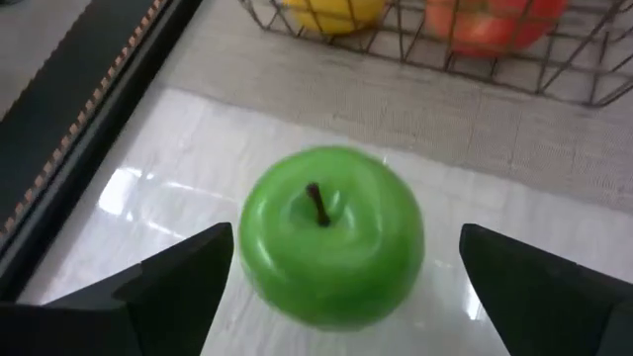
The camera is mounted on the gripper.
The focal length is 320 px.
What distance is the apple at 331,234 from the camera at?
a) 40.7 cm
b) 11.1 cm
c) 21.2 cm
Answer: b) 11.1 cm
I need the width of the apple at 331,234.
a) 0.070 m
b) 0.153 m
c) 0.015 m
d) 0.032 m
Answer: a) 0.070 m
